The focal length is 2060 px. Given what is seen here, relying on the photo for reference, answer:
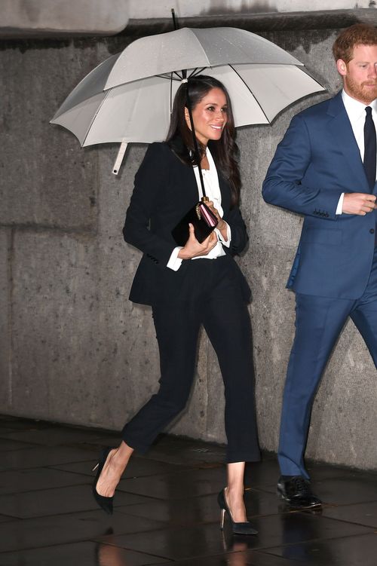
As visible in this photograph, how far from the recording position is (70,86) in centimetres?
1366

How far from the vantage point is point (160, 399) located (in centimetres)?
934

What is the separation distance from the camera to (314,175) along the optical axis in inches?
397

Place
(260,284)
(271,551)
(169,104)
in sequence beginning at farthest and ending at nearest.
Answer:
(260,284)
(169,104)
(271,551)

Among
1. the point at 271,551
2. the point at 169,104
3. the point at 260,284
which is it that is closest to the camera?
the point at 271,551

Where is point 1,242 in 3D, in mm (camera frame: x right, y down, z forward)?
(-1319, -288, 14584)

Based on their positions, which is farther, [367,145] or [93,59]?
[93,59]

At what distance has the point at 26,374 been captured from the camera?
14451 mm

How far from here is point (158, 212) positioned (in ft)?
30.7

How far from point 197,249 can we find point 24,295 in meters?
5.54

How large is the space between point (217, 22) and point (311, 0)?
87 centimetres

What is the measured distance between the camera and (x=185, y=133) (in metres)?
9.27

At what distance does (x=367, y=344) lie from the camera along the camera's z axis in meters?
10.3

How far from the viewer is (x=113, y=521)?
375 inches

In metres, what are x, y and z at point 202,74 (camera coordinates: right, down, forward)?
(0.07, -1.03, 10.16)

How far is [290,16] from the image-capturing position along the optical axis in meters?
11.6

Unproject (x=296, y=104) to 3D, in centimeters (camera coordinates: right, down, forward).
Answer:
(62, -102, 1180)

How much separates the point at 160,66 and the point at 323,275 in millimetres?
1710

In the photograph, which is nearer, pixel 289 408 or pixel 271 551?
pixel 271 551

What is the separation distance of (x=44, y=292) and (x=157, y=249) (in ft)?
16.8

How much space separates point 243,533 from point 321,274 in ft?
5.08

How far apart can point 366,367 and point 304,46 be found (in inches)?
72.6
